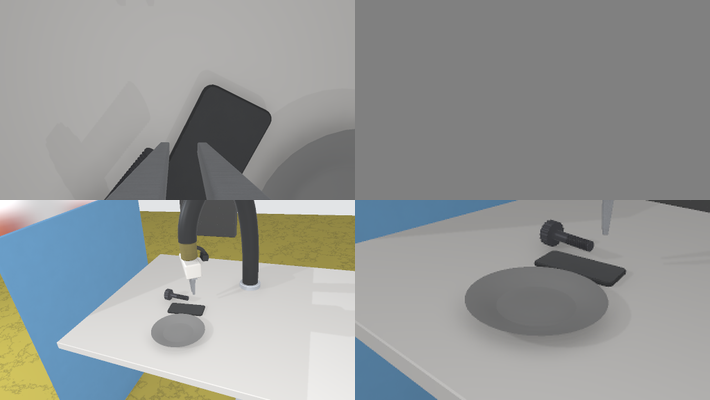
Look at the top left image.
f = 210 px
(1) Tell me if the phone located at (221, 130) is beyond 20 inches from the camera.
Solution: no
(2) Where along the depth axis is the surface at (255, 60), counting from the camera?
Solution: 7.5 inches
(3) distance from the phone located at (221, 130) to the surface at (41, 176)?
Solution: 7.2 inches
(4) Please compute the straight-line distance between the surface at (255, 60) and the surface at (130, 18).
Solution: 4.7 inches
(5) Under 3.5 inches from the camera, the surface at (163, 135)?
Solution: no
(6) Tell me how far into the scene the surface at (75, 121) sits, measured from the camera.
Solution: 7.8 inches
(7) Depth of the surface at (41, 176) from the viewer?
Solution: 8.1 inches
